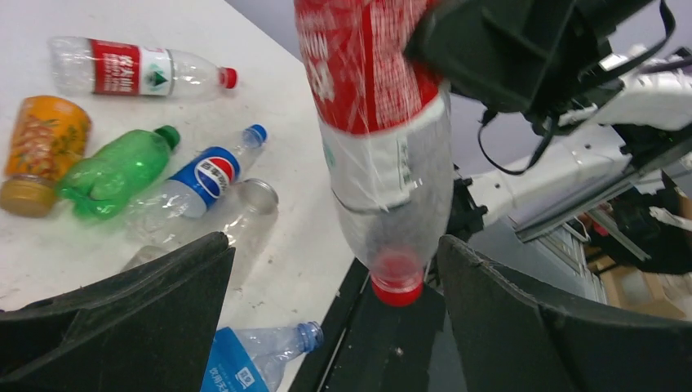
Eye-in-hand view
Give the red label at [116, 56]'s location relative to the fingertip point as (x, y, z) in metres; axes follow the camera with x forward, y left, z up.
(0.277, 0.273, 0.192)
